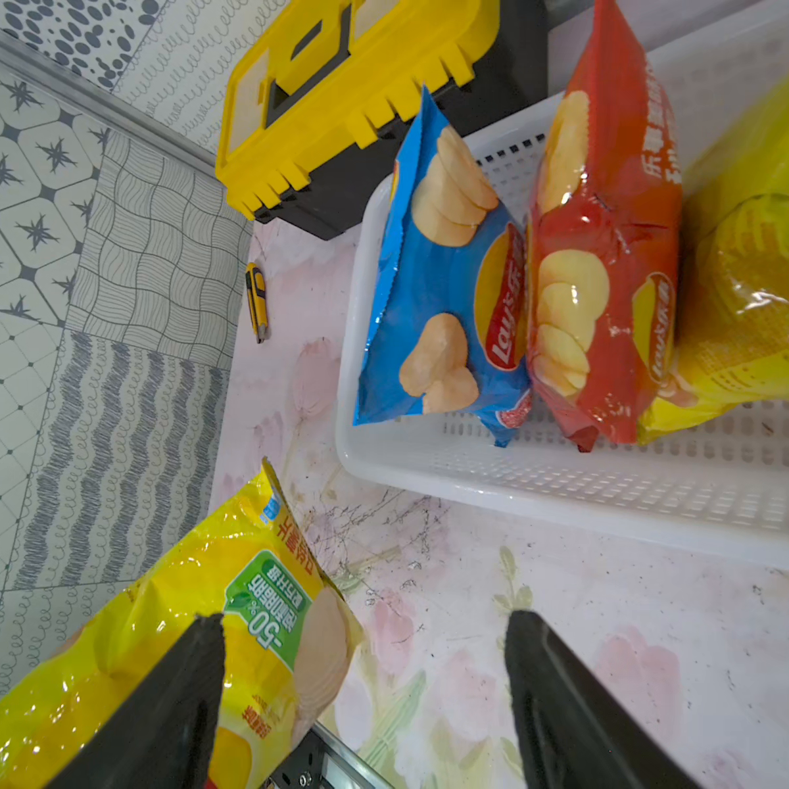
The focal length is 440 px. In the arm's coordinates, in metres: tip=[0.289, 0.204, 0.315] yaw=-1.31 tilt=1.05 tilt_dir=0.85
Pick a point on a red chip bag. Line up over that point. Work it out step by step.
Red chip bag: at (605, 209)
Where the gripper would land: (672, 584)
Offset right in the image: about 0.043 m (measured parallel to the ground, though from here the point appears left of the landing spot)
Offset up in the image: about 0.139 m
Image right, in the arm's axes = (cos(yaw), sin(yaw)) = (cos(-1.31), sin(-1.31)) = (0.258, -0.966)
Image up, in the arm's axes = (-sin(yaw), cos(yaw)) = (0.966, 0.258)
Move = offset right * image right + offset up * image up = 0.043 * (0.258, -0.966) + 0.139 * (0.966, 0.258) = (0.145, -0.006) m
Goal = tip + move = (0.289, 0.204) + (0.145, -0.006) = (0.434, 0.198) m
Length of the move = sqrt(0.145^2 + (-0.006)^2) = 0.145 m
Lined up already (within 0.02 m)? 0.145 >= 0.02, so no
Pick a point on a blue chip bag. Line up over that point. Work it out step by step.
Blue chip bag: at (447, 338)
Where the gripper would land: (672, 584)
Offset right in the image: about -0.045 m
Offset up in the image: about 0.121 m
Image right, in the arm's axes = (cos(yaw), sin(yaw)) = (cos(-1.31), sin(-1.31)) = (0.258, -0.966)
Image up, in the arm's axes = (-sin(yaw), cos(yaw)) = (0.966, 0.258)
Move = offset right * image right + offset up * image up = -0.045 * (0.258, -0.966) + 0.121 * (0.966, 0.258) = (0.105, 0.075) m
Goal = tip + move = (0.289, 0.204) + (0.105, 0.075) = (0.394, 0.279) m
Length of the move = sqrt(0.105^2 + 0.075^2) = 0.129 m
Lined up already (within 0.02 m)? 0.129 >= 0.02, so no
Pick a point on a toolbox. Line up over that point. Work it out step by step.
Toolbox: at (329, 80)
Where the gripper would land: (672, 584)
Offset right in the image: about -0.139 m
Offset up in the image: about 0.376 m
Image right, in the arm's axes = (cos(yaw), sin(yaw)) = (cos(-1.31), sin(-1.31)) = (0.258, -0.966)
Image up, in the arm's axes = (-sin(yaw), cos(yaw)) = (0.966, 0.258)
Move = offset right * image right + offset up * image up = -0.139 * (0.258, -0.966) + 0.376 * (0.966, 0.258) = (0.327, 0.231) m
Goal = tip + move = (0.289, 0.204) + (0.327, 0.231) = (0.616, 0.435) m
Length of the move = sqrt(0.327^2 + 0.231^2) = 0.400 m
Lined up already (within 0.02 m)? 0.400 >= 0.02, so no
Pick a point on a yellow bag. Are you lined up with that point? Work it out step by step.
Yellow bag: at (241, 568)
Where the gripper would land: (672, 584)
Offset right in the image: about -0.124 m
Offset up in the image: about 0.010 m
Image right, in the arm's axes = (cos(yaw), sin(yaw)) = (cos(-1.31), sin(-1.31)) = (0.258, -0.966)
Image up, in the arm's axes = (-sin(yaw), cos(yaw)) = (0.966, 0.258)
Move = offset right * image right + offset up * image up = -0.124 * (0.258, -0.966) + 0.010 * (0.966, 0.258) = (-0.022, 0.122) m
Goal = tip + move = (0.289, 0.204) + (-0.022, 0.122) = (0.267, 0.326) m
Length of the move = sqrt((-0.022)^2 + 0.122^2) = 0.124 m
Lined up (within 0.02 m)? 0.124 >= 0.02, so no
